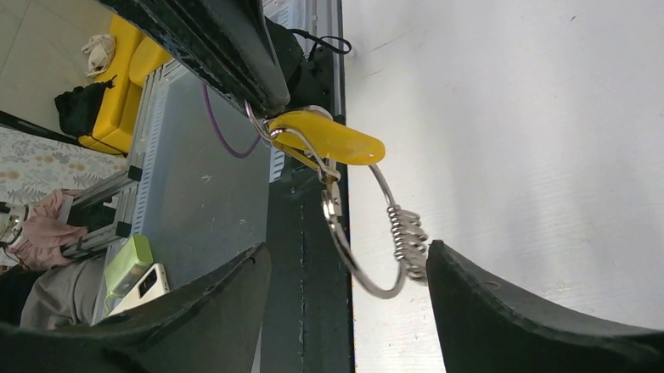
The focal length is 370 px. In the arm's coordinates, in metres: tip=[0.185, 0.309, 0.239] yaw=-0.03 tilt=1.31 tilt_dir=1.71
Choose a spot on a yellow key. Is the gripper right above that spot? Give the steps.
Yellow key: pixel (341, 144)
Where the gripper would land: (485, 306)
Gap right in the image ≈ 0.011 m (measured in the arm's xy plane; from this camera angle, the point appears left of the landing spot)
Gap up in the image ≈ 0.035 m
Image right, in the arm's axes = (cos(yaw), sin(yaw)) = (cos(-0.03), sin(-0.03)) = (1.000, -0.030)
Image up, in the arm's axes = (-sin(yaw), cos(yaw)) = (0.030, 1.000)
Move = gap right × image right + gap up × image up = 0.011 × (1.000, -0.030) + 0.035 × (0.030, 1.000) = (0.012, 0.035) m
Goal = tip + move = (0.185, 0.309) + (0.012, 0.035) = (0.197, 0.344) m
Length of the move = √(0.012² + 0.035²) = 0.037 m
Lined up (within 0.02 m)? 0.037 ≥ 0.02, so no
